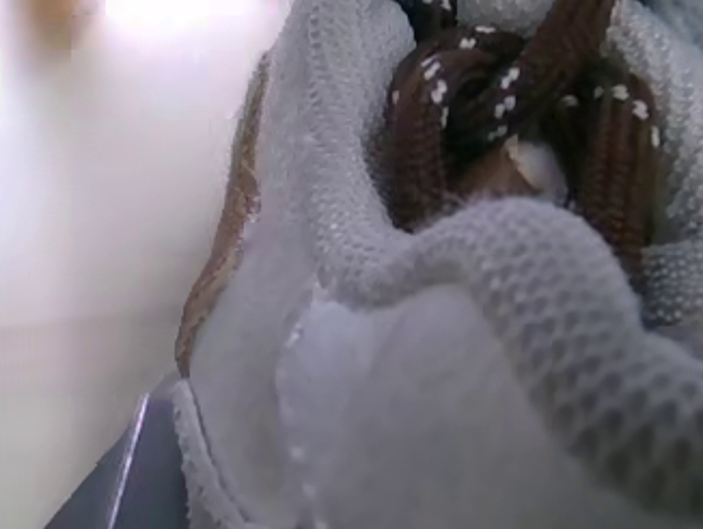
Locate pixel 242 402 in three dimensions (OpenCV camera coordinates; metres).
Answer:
(-0.009, 0.011, 0.067)

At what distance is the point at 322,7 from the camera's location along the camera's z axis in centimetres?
7.7

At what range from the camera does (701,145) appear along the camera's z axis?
72 millimetres

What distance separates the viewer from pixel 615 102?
72 mm

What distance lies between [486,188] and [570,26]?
1.7cm

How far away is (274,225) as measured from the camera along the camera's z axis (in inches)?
2.77

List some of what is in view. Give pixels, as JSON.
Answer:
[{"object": "grey shoe", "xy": [540, 381]}]

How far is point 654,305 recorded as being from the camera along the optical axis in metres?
0.067

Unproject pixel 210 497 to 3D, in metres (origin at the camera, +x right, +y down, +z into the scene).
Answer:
(-0.011, 0.018, 0.065)

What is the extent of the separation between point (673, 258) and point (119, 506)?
1.90 inches

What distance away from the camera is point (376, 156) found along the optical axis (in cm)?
7.0

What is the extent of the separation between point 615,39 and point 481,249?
29 mm

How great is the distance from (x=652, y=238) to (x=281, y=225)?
30mm

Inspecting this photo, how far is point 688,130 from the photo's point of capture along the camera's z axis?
0.073 meters

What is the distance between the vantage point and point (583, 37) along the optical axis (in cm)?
7.5
